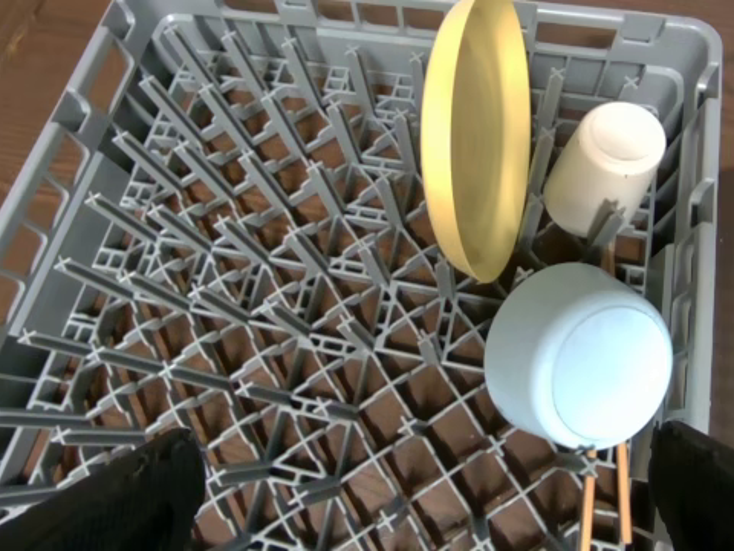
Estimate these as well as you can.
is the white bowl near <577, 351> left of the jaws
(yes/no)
No.
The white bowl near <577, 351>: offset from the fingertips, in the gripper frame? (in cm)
Right by 8.9 centimeters, down by 8.8 centimeters, forward by 16.1 centimeters.
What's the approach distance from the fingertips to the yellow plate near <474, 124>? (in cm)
29.6 centimeters.
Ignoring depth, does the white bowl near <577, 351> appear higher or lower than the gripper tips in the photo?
Higher.
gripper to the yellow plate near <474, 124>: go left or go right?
Right.
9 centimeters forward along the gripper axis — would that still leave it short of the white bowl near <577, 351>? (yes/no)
Yes.
